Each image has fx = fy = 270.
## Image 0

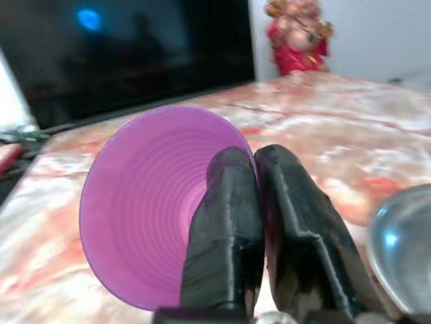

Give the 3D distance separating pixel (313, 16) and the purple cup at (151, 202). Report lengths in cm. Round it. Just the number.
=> 141
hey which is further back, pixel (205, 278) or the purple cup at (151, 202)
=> purple cup at (151, 202)
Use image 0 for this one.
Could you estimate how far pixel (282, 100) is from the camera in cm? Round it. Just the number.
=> 70
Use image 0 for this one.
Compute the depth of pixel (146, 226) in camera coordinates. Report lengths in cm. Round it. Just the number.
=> 13
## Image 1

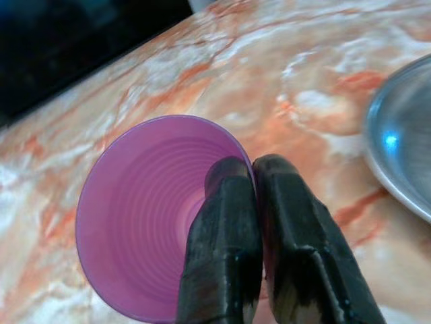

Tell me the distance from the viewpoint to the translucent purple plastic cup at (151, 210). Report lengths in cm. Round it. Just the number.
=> 15
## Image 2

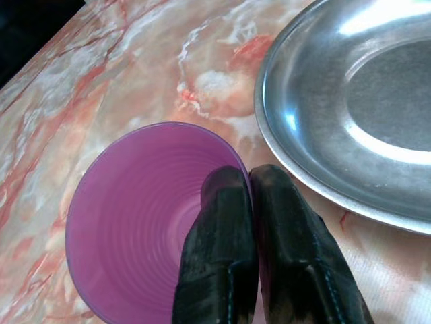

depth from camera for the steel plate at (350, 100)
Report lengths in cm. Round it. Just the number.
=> 18
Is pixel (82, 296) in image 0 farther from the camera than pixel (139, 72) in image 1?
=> No.
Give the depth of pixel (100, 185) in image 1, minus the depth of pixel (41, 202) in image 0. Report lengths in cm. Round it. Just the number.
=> -32
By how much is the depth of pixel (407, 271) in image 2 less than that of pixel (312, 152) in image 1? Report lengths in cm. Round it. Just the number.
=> 12
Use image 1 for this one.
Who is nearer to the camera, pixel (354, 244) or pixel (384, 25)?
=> pixel (354, 244)
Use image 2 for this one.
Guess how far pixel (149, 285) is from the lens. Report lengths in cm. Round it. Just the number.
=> 13
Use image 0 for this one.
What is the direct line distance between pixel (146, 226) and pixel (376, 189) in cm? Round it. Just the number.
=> 31
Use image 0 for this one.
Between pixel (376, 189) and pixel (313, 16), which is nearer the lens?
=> pixel (376, 189)
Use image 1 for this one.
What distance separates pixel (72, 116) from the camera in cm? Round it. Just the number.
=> 56
